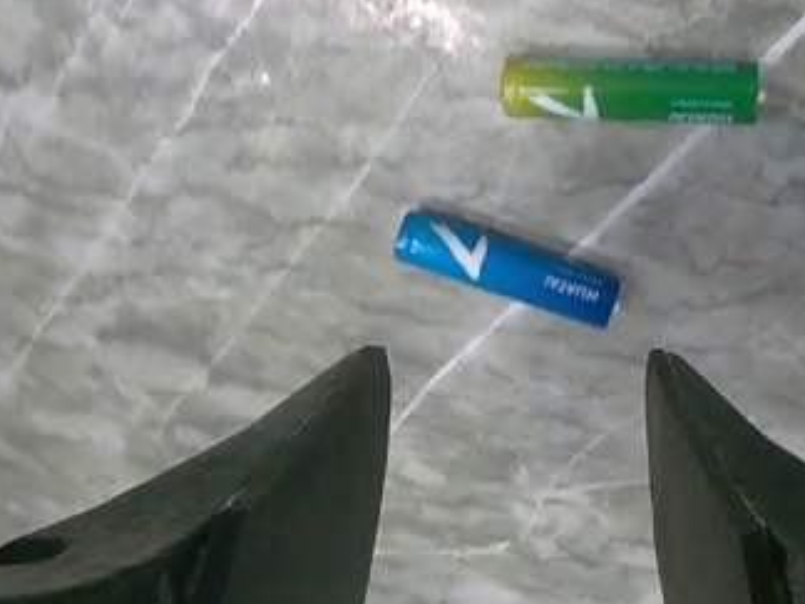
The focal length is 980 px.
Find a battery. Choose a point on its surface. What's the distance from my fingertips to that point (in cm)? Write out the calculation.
Where the fingertips would meet: pixel (512, 372), depth: about 14.9 cm
Battery: pixel (448, 244), depth: about 18.3 cm
Forward = object depth - fingertip depth = 18.3 - 14.9 = 3.4 cm
Right of the fingertips: about -1.3 cm
Down from the fingertips: about -2.0 cm
Distance = sqrt(forward^2 + right^2 + down^2) = sqrt(3.4^2 + (-1.3)^2 + (-2.0)^2) = 4.2 cm
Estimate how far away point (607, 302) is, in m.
0.182
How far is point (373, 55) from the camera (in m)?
0.178
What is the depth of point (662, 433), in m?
0.124
